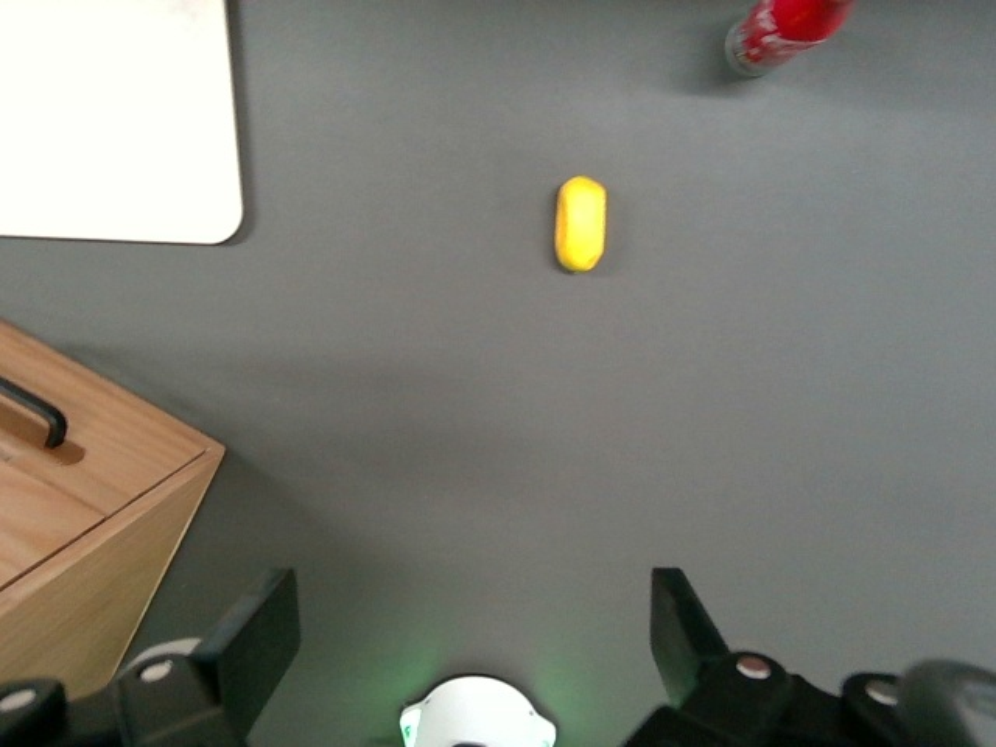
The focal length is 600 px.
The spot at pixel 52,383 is 6.9 cm above the tabletop.
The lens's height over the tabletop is 57.8 cm.
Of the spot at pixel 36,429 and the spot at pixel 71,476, the spot at pixel 71,476 is higher.
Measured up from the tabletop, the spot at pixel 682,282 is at 0.0 cm.
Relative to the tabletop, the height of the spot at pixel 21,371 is 7.6 cm.
